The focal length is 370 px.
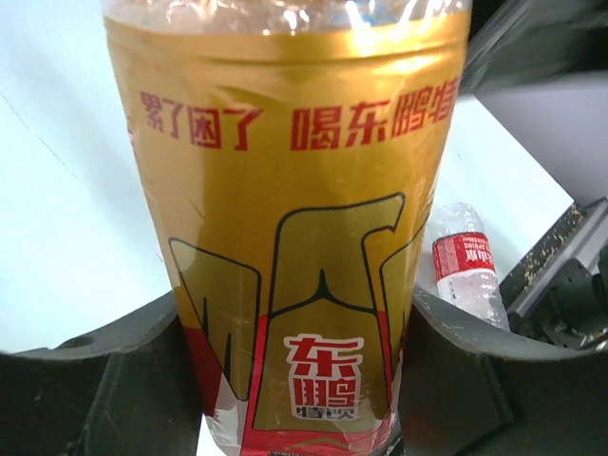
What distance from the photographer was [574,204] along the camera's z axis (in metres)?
0.645

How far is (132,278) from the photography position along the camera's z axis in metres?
0.320

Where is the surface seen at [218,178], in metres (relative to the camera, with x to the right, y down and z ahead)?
(-0.015, -0.009, 0.063)

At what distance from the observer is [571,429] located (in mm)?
48

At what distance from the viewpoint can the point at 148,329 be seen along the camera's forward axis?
0.086 metres

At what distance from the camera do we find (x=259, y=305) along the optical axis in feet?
0.251

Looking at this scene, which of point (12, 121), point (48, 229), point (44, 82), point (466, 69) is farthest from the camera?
point (44, 82)

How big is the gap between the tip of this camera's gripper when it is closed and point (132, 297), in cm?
22.3

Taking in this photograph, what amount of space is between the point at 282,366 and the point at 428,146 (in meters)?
0.057

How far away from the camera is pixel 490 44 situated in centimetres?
14.9

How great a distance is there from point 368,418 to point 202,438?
0.768 feet

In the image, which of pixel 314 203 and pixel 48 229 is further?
pixel 48 229

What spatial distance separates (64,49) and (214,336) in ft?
1.543

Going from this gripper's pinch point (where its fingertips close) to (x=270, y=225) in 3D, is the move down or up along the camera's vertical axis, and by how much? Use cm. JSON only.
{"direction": "up", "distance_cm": 1.9}

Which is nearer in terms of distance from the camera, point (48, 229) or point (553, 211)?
point (48, 229)

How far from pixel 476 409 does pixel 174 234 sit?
6.6 centimetres

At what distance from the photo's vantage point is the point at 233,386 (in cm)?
9.4

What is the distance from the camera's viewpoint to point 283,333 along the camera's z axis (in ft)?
0.263

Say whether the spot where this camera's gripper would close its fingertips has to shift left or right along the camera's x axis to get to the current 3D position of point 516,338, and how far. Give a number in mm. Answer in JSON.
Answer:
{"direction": "right", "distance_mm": 47}

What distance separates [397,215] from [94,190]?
352 millimetres

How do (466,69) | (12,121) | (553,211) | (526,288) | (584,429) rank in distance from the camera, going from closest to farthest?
1. (584,429)
2. (466,69)
3. (12,121)
4. (526,288)
5. (553,211)

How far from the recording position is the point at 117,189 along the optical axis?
35.5 cm

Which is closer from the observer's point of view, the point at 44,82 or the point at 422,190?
the point at 422,190

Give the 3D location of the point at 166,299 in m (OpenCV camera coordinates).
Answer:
(-0.041, 0.020, 0.107)

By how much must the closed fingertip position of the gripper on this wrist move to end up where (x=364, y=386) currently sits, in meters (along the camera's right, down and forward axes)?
(0.016, 0.021, -0.057)

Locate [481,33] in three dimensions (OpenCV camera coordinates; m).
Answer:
(0.071, -0.080, 0.150)
